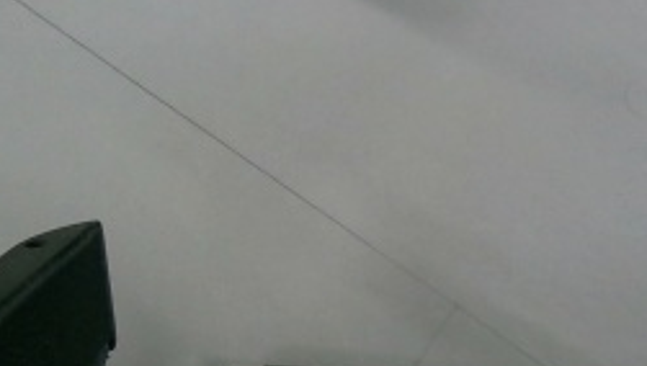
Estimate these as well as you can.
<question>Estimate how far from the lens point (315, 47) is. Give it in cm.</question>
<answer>17.2 cm</answer>
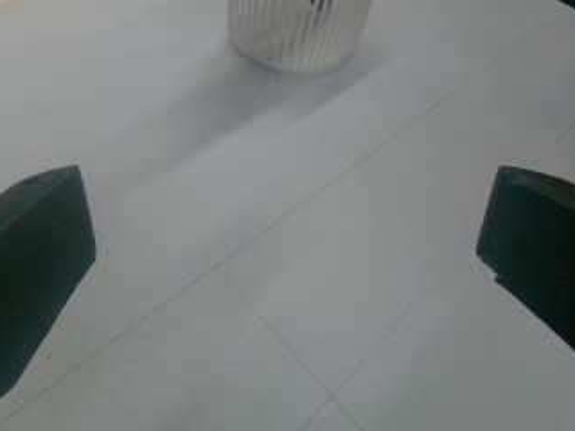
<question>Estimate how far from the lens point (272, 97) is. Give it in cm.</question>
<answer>31.0 cm</answer>
